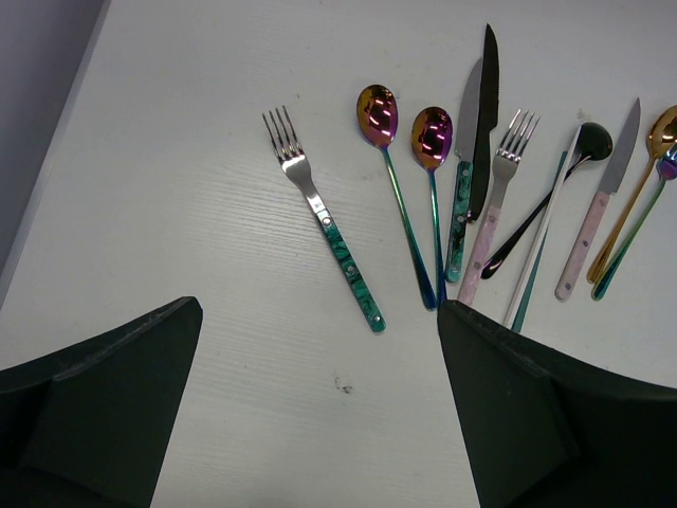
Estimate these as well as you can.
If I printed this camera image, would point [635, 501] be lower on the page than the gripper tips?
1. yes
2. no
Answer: 1.
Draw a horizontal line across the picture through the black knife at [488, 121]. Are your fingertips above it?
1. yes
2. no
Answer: 2.
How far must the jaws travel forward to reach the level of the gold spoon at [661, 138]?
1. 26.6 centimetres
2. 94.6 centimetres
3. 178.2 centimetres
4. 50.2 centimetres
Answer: 1.
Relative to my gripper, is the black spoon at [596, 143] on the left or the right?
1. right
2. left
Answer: 1.
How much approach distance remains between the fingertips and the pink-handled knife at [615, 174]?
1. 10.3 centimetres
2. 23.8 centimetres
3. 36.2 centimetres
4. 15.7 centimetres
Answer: 2.
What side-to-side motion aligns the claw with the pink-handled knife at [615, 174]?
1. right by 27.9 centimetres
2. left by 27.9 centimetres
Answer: 1.
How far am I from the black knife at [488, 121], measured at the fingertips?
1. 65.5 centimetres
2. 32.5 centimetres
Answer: 2.
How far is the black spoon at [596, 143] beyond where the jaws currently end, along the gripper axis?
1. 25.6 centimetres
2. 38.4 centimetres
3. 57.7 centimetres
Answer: 1.
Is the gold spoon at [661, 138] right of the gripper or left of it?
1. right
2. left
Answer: 1.
